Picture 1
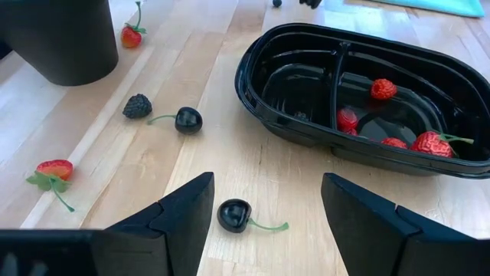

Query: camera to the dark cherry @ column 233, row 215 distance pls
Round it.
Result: 0.18 m
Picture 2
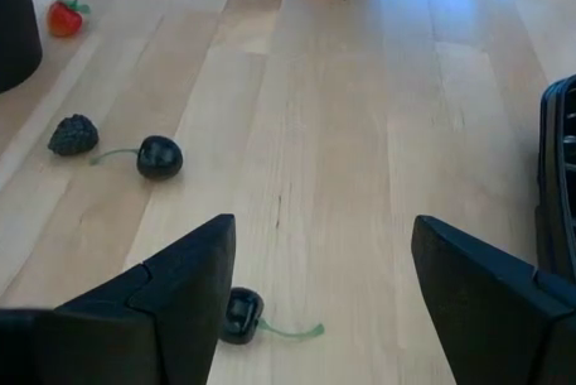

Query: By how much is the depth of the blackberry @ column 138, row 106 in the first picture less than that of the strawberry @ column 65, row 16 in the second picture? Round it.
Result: 0.06 m
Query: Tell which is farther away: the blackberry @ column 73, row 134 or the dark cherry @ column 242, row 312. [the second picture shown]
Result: the blackberry
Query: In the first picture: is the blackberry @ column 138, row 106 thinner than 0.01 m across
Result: nope
